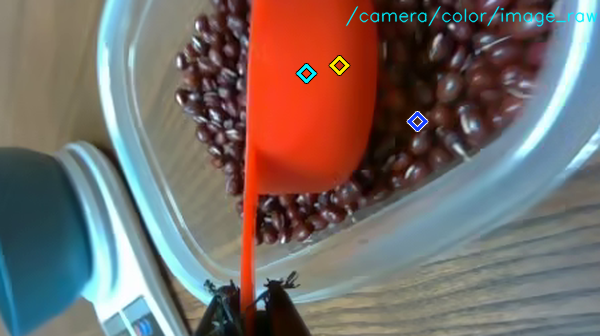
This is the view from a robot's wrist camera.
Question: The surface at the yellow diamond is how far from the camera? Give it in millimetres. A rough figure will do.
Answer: 100

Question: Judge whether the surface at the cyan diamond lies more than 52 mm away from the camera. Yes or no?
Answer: yes

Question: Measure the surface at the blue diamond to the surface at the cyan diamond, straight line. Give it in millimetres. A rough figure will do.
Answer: 35

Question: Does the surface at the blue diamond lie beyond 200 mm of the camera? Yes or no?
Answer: no

